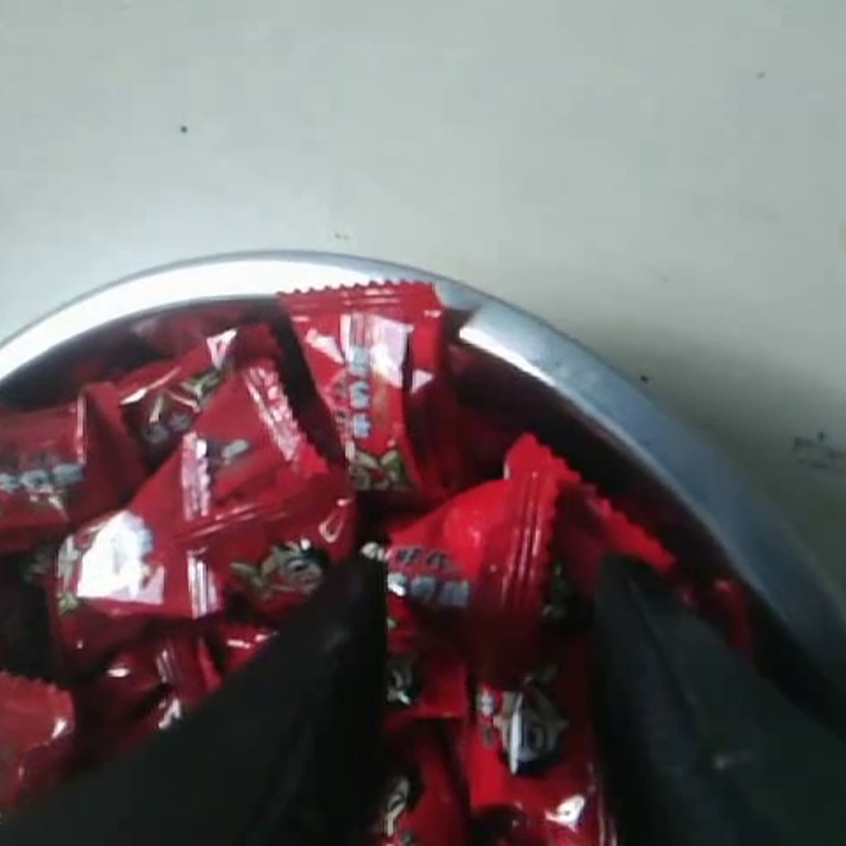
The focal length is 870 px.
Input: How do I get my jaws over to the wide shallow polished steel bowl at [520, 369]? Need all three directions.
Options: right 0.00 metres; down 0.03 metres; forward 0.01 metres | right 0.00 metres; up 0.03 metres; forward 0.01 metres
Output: right 0.00 metres; up 0.03 metres; forward 0.01 metres
